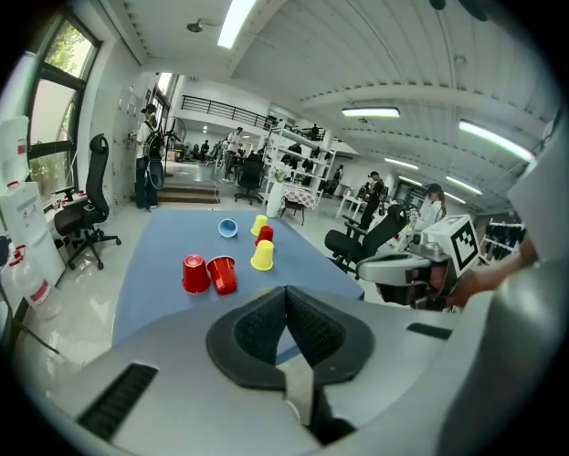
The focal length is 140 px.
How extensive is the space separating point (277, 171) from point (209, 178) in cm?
364.2

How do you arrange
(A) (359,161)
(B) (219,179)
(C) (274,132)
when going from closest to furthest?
(C) (274,132)
(B) (219,179)
(A) (359,161)

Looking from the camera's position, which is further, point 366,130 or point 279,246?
point 366,130

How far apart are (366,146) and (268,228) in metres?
6.095

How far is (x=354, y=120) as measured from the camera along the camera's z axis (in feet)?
9.647

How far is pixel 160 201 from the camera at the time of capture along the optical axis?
201.8cm

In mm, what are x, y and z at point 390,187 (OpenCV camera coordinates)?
(4502, -1665, 4863)

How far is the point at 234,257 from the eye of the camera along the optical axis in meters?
0.449

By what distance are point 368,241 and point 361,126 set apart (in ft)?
12.579

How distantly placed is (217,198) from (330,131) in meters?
4.050

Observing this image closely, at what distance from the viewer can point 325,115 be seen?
10.587 feet

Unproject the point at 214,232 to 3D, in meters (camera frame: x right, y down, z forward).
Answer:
(-0.291, 0.021, 0.536)

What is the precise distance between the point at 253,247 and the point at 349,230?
5.168 ft

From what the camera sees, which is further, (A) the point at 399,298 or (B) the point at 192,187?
(B) the point at 192,187

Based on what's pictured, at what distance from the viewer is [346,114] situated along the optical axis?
224.5 cm

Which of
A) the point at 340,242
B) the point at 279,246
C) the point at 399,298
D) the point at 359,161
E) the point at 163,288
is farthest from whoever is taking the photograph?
the point at 359,161

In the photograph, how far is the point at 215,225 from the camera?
0.588 m

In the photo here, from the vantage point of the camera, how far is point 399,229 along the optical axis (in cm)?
109.8

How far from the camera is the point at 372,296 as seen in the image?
1.499 m

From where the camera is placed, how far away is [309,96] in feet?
8.293

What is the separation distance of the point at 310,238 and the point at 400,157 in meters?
5.211

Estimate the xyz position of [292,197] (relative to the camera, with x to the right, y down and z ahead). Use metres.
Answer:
(0.153, -0.562, 2.520)

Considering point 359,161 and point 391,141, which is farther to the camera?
point 359,161
